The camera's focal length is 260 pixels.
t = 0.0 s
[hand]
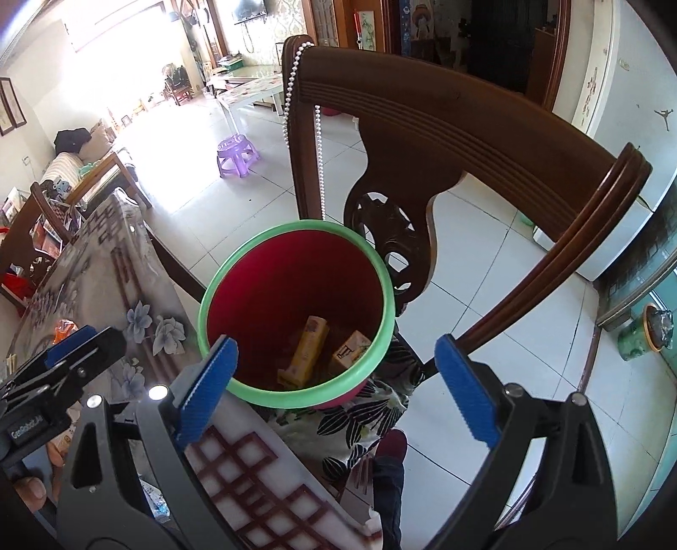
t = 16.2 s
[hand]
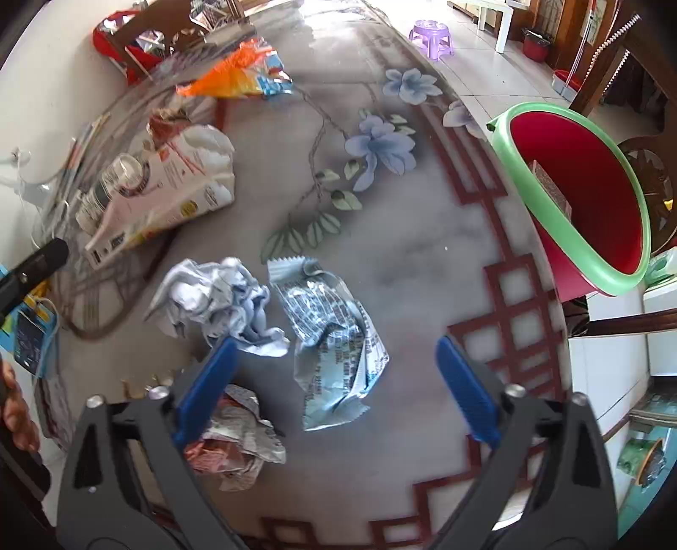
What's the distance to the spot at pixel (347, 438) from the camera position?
around 5.3 inches
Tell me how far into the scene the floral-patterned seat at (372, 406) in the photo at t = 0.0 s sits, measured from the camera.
around 16.7 inches
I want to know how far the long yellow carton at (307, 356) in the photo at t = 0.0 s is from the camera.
around 16.7 inches
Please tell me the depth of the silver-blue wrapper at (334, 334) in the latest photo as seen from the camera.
around 4.8 inches
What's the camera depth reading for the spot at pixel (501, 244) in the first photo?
around 44.9 inches
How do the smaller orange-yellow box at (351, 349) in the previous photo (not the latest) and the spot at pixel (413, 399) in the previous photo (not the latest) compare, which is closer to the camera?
the smaller orange-yellow box at (351, 349) in the previous photo (not the latest)
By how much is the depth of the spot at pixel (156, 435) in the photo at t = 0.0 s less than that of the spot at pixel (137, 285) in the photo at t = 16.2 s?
6.0 inches
